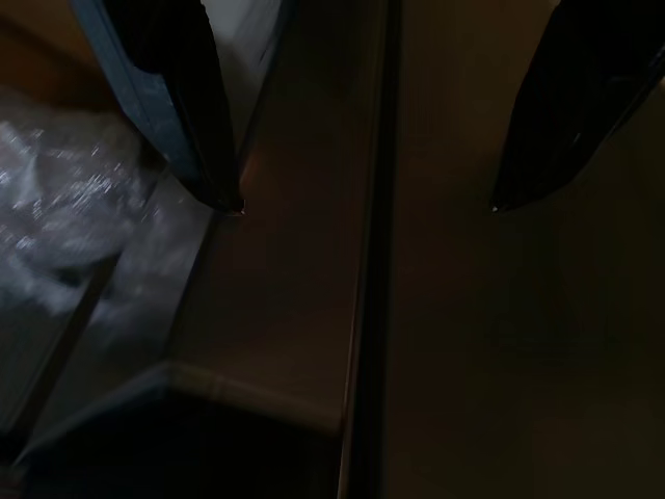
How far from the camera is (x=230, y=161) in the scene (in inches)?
3.69

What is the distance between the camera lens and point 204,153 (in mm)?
79

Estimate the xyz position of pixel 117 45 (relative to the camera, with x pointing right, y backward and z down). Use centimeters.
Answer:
(-3.1, -6.0, -2.8)

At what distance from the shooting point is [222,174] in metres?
0.09

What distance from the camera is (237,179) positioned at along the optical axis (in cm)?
10.1

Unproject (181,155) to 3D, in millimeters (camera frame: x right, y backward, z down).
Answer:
(-28, -76, -16)

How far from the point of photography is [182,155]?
7.6 centimetres

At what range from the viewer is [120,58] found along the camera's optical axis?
6.2 cm

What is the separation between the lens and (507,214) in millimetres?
119

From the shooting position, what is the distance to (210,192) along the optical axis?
0.09 m

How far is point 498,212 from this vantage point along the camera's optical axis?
0.381 ft
